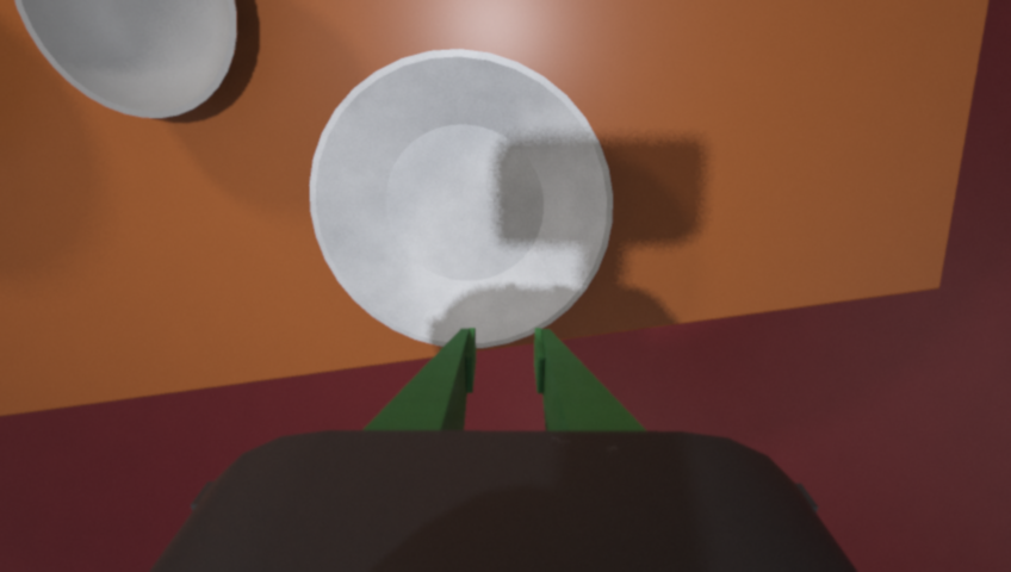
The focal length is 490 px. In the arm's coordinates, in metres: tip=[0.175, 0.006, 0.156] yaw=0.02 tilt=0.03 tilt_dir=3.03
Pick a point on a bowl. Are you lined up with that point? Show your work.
Bowl: at (137, 49)
Spot straight below the gripper: (513, 221)
Offset right in the picture ≈ -0.188 m
Offset up in the picture ≈ 0.085 m
Picture right, in the arm's axes = (cos(yaw), sin(yaw)) = (cos(0.02), sin(0.02)) = (1.000, 0.020)
Picture up, in the arm's axes = (-sin(yaw), cos(yaw)) = (-0.020, 1.000)
Move = offset right × picture right + offset up × picture up = -0.188 × (1.000, 0.020) + 0.085 × (-0.020, 1.000) = (-0.190, 0.081) m
Goal = tip + move = (0.175, 0.006) + (-0.190, 0.081) = (-0.015, 0.087) m
Distance to move = √((-0.190)² + 0.081²) = 0.207 m
Lined up (within 0.02 m)? 0.207 ≥ 0.02, so no
